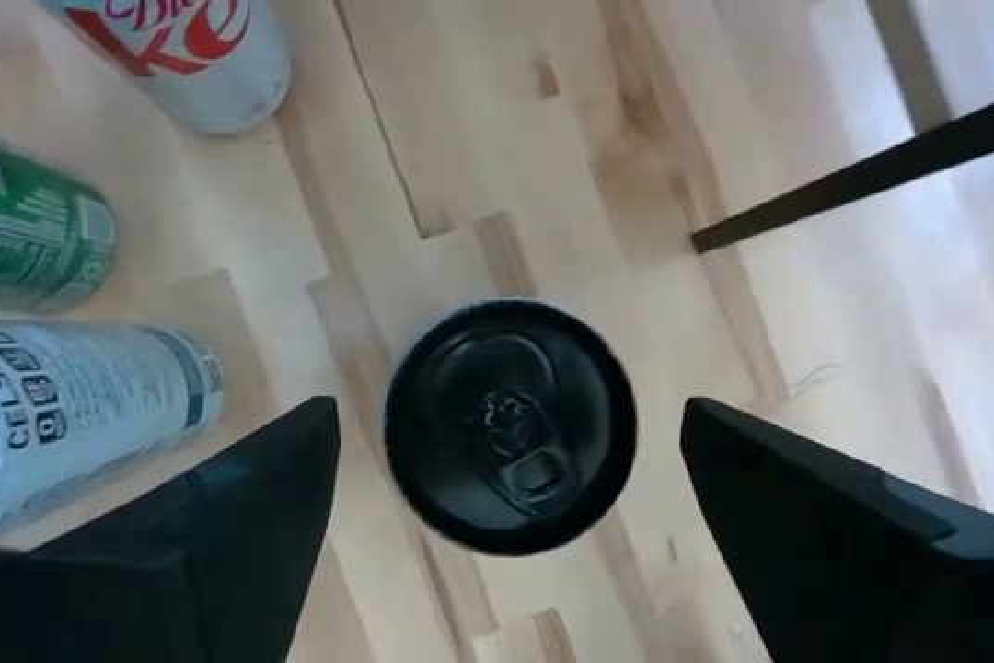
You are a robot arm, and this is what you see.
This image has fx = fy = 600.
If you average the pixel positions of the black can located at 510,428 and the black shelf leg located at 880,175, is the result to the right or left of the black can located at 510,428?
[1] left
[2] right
2
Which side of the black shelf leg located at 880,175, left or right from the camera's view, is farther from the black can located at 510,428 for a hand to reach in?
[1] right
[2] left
1
